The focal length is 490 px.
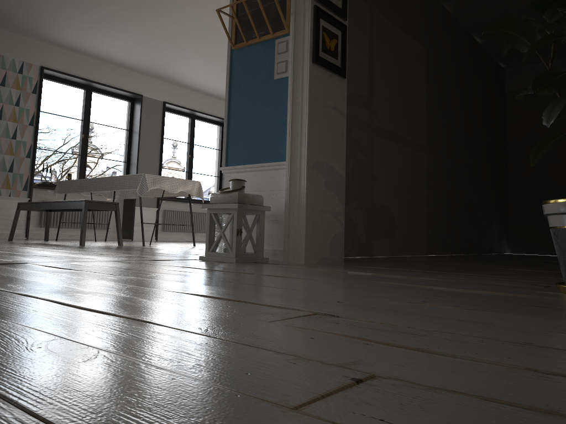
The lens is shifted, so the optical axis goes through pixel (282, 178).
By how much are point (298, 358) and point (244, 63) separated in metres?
2.83

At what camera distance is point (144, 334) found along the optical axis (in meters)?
0.73

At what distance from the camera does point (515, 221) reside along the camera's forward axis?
767cm

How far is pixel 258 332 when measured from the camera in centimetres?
77

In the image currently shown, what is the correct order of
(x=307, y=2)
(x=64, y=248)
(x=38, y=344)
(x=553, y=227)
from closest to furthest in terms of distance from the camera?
(x=38, y=344)
(x=553, y=227)
(x=307, y=2)
(x=64, y=248)

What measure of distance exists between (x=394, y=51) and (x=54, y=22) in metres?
4.78

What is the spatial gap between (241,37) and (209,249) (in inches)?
56.9

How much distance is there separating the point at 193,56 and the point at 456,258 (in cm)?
524

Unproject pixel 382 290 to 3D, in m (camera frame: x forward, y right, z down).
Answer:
(1.48, 0.30, 0.34)

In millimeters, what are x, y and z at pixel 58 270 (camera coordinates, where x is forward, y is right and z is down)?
(1847, -848, 349)

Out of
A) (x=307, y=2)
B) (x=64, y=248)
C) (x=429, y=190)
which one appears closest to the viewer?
(x=307, y=2)

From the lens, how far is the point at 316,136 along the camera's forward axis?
2894 mm

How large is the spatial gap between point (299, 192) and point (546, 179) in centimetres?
608

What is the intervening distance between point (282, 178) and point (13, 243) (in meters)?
3.29

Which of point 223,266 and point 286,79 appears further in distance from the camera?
point 286,79

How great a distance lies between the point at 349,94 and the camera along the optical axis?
4.07 meters

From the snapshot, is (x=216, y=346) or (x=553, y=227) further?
(x=553, y=227)

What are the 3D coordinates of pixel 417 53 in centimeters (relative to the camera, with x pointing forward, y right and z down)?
(524, 144, -134)

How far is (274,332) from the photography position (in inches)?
30.5

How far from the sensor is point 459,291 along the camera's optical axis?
1549 millimetres

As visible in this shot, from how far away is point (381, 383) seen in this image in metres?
0.52

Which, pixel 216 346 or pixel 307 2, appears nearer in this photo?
pixel 216 346

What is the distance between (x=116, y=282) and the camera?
1456 millimetres
